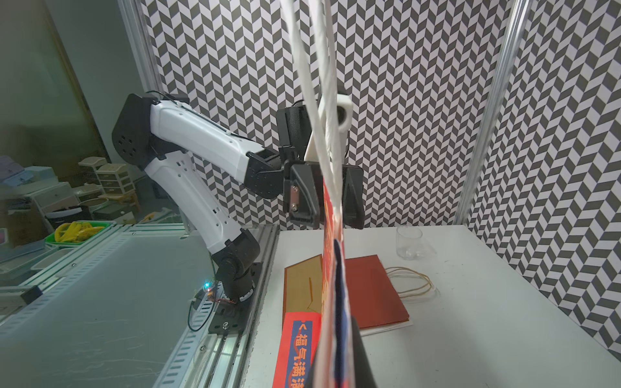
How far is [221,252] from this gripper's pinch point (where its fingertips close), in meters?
0.401

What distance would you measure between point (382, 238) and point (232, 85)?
2.110ft

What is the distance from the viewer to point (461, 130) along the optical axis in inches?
28.86

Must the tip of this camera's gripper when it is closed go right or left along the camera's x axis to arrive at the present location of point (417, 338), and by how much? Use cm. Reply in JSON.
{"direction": "right", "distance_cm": 18.3}

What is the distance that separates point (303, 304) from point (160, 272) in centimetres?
40.3

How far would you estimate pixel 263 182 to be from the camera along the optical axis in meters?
0.347

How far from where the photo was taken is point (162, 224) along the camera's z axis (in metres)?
0.763

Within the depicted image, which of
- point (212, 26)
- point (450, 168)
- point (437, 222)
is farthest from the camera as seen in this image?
point (437, 222)

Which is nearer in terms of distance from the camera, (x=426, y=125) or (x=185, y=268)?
(x=185, y=268)

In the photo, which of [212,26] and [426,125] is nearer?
[212,26]

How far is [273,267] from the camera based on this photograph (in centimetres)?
59.5

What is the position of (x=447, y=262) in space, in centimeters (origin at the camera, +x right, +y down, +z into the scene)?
(37.0, 16.9, 65.3)

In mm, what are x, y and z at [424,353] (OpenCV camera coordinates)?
(190, 270, 414)

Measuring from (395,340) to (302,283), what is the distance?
0.220 m

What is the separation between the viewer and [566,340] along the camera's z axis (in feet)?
1.472

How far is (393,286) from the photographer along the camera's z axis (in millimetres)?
560

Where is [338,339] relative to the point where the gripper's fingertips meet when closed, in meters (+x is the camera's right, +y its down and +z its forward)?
(-0.001, -0.014, -0.031)

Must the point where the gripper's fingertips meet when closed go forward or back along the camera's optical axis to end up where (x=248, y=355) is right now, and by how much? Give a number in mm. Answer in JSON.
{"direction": "forward", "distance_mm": 305}

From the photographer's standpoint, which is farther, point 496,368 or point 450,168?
point 450,168

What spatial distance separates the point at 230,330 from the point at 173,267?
11.08 inches

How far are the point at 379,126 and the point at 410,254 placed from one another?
0.392 meters

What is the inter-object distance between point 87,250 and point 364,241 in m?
0.835

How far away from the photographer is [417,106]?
69.7 centimetres

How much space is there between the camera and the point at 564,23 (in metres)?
0.490

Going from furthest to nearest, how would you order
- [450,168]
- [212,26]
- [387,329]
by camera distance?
[450,168]
[212,26]
[387,329]

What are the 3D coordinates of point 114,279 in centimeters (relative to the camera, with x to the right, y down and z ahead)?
(-52.8, 18.1, 54.3)

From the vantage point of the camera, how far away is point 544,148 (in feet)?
1.743
